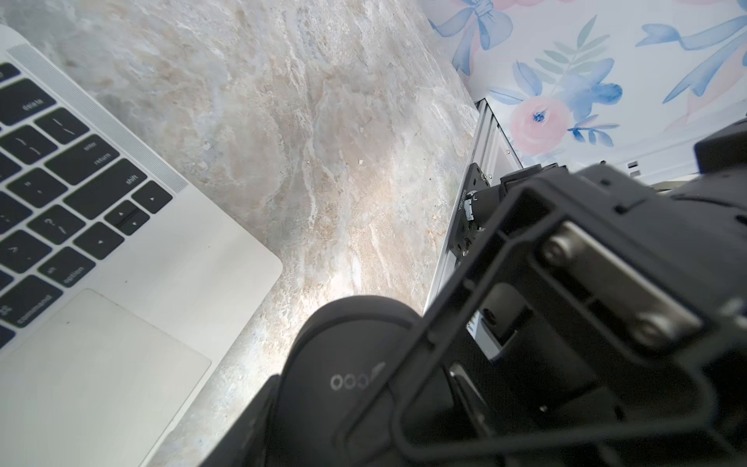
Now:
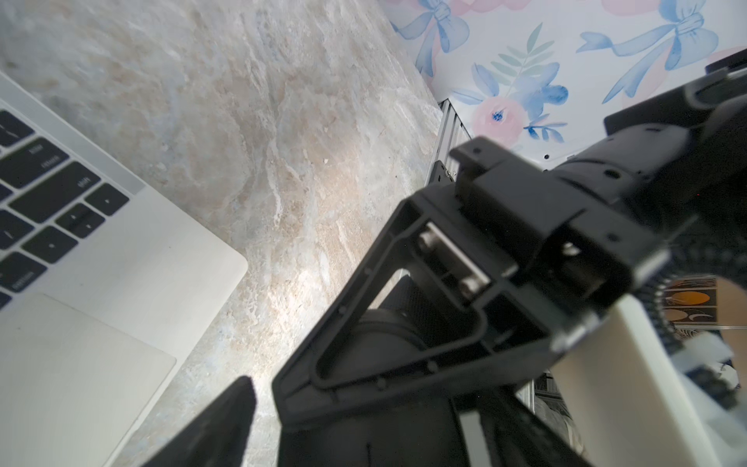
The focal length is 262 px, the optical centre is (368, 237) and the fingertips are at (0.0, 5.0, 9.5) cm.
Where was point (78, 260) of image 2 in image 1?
[123, 257]
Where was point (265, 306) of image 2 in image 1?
[297, 309]
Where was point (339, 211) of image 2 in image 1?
[372, 214]
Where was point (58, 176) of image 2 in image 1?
[109, 173]
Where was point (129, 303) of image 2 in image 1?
[168, 302]
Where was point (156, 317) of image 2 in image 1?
[193, 317]
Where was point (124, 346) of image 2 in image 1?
[162, 345]
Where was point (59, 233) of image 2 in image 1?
[108, 230]
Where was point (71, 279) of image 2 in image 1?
[116, 276]
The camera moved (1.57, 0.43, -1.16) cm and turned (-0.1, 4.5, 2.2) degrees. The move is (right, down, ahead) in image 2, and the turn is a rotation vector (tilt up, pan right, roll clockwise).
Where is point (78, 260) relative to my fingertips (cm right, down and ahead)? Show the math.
Same point in image 1: (123, 257)
Lens distortion: small
With the camera's turn undone = (123, 257) rotated by (0.1, -4.5, -2.2) degrees = (82, 269)
Parallax in y = 269 - 260 = 9 px, too small to triangulate
Estimated depth ~ 16.5 cm
Right of the camera = (x - centre x) * depth / focal length = (78 - 368) * 16.5 / 262 = -18.3 cm
Down from the camera = (y - centre y) * depth / focal length = (260 - 237) * 16.5 / 262 = 1.4 cm
Offset = (right, down, depth) - fingertips = (-18.3, 1.4, 16.5) - (0.0, 5.0, 9.5) = (-18.3, -3.6, 7.0) cm
Between the fingers? no
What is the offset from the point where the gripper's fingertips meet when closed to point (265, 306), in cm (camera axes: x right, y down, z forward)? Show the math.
Same point in image 1: (297, 309)
Lens distortion: small
With the camera's turn undone = (297, 309) rotated by (0.1, -4.5, -2.2) degrees = (277, 313)
Parallax in x = 277 - 265 = 12 px
Pixels from centre = 277 - 368 = -91 px
Depth = (focal length * move right - pixels from centre * move ahead) / parallax = (262 * 1.57 - (-91) * (-1.16)) / 12 = (411.34 - 105.56) / 12 = 305.78 / 12 = 25.5 cm
Right of the camera ~ -9.9 cm
Down from the camera ~ 6.2 cm
Offset = (right, down, depth) - fingertips = (-9.9, 6.2, 25.5) - (0.0, 5.0, 9.5) = (-9.9, 1.2, 16.0) cm
Between the fingers? no
